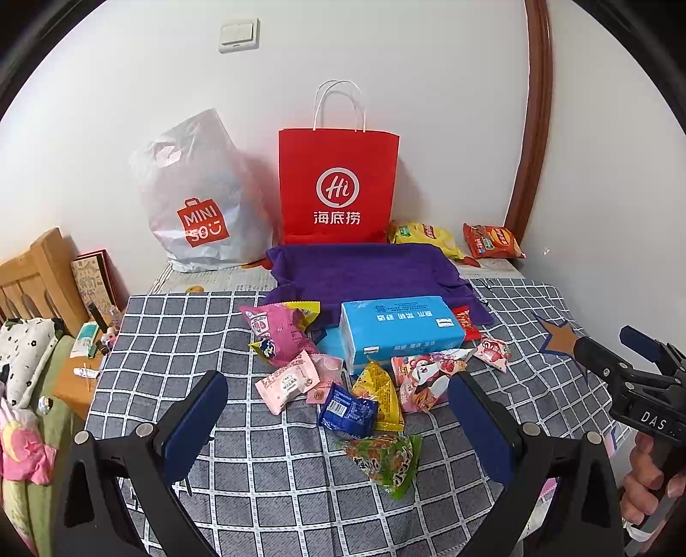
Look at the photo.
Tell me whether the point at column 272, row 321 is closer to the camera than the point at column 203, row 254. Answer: Yes
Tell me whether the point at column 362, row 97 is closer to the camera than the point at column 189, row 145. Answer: No
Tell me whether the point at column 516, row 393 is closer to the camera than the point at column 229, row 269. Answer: Yes
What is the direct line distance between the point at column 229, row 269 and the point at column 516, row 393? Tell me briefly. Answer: About 56.3 centimeters apart.
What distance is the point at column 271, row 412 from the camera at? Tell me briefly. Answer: Maybe 28.0 centimeters.
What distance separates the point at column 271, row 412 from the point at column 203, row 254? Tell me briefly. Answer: approx 35.9 centimeters
